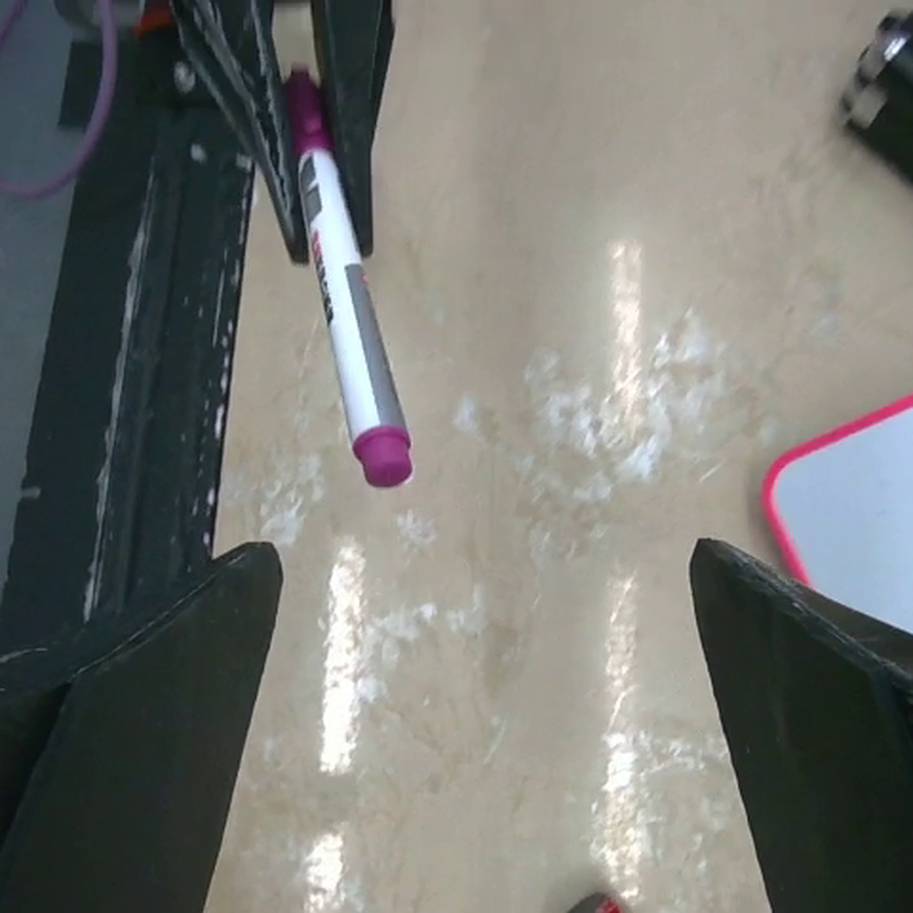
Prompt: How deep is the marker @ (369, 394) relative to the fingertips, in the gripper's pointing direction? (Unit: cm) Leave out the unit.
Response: 2.0

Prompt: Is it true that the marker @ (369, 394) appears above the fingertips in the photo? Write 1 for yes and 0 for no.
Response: 1

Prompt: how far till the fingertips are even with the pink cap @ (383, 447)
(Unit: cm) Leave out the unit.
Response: 0.9

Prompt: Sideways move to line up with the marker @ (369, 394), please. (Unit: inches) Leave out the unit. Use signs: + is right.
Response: -0.8

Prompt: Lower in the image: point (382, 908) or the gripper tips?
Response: point (382, 908)

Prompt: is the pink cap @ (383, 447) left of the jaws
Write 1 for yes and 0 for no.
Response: 1

